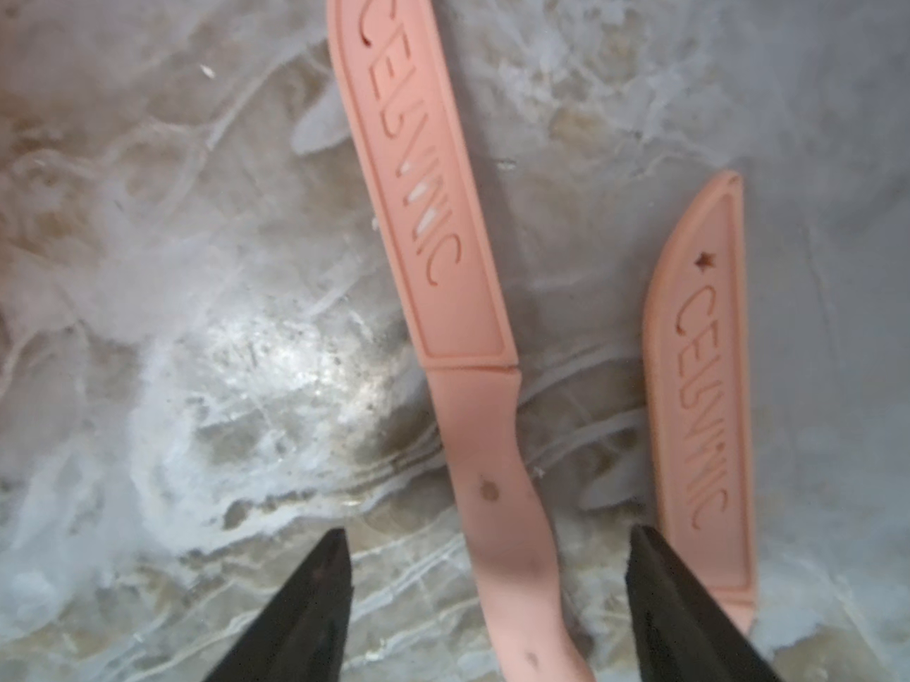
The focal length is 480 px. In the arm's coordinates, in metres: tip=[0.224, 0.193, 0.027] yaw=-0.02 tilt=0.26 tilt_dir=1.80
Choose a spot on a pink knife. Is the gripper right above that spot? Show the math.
Pink knife: pixel (419, 194)
Spot straight below the gripper: (497, 533)
Gap right in the image: about -0.015 m
Gap up in the image: about 0.066 m
Image right, in the arm's axes = (cos(yaw), sin(yaw)) = (cos(-0.02), sin(-0.02)) = (1.000, -0.020)
Image up, in the arm's axes = (-sin(yaw), cos(yaw)) = (0.020, 1.000)
Move = gap right * image right + gap up * image up = -0.015 * (1.000, -0.020) + 0.066 * (0.020, 1.000) = (-0.014, 0.066) m
Target = tip + move = (0.224, 0.193) + (-0.014, 0.066) = (0.210, 0.259) m
Length of the move = sqrt((-0.014)^2 + 0.066^2) = 0.067 m
Lined up (within 0.02 m)? 0.067 >= 0.02, so no
